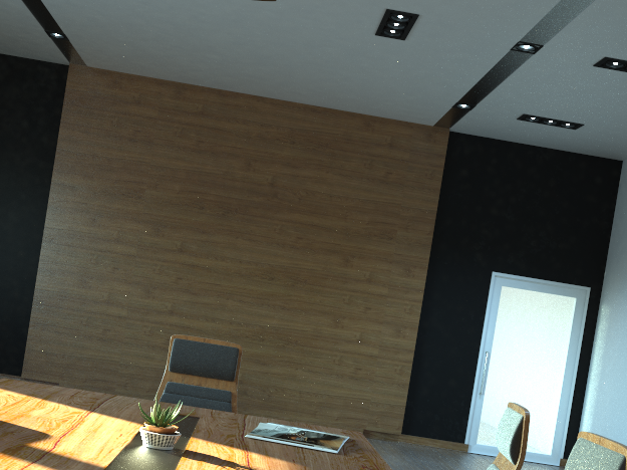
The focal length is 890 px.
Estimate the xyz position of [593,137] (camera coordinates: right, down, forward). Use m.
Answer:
(3.04, -1.05, 9.85)

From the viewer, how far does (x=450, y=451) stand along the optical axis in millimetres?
10242

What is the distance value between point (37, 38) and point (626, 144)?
640 cm

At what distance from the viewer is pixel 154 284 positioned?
33.4ft

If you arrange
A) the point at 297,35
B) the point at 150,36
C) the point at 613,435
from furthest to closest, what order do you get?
the point at 613,435, the point at 150,36, the point at 297,35

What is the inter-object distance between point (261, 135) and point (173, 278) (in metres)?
1.94

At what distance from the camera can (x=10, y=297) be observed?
1015 cm

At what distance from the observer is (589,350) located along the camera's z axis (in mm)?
10560

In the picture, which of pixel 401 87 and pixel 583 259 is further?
pixel 583 259

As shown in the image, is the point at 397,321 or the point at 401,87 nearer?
the point at 401,87

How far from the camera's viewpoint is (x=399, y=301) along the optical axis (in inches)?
408

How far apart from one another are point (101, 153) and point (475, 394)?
5161mm

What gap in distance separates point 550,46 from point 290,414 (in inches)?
200

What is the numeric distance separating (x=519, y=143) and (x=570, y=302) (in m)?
1.99

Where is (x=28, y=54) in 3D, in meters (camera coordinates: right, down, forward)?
(-3.20, -2.01, 10.20)

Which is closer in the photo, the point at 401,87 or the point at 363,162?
the point at 401,87

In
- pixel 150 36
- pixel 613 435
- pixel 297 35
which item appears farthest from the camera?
pixel 613 435

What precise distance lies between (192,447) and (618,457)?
4.92 feet

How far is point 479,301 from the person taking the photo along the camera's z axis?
10.5 metres

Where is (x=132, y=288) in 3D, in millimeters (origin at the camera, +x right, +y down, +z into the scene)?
(-2070, 616, 10156)

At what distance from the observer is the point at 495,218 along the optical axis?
1060 cm

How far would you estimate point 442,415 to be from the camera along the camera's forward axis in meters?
10.4

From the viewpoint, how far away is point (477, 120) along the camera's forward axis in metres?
9.92
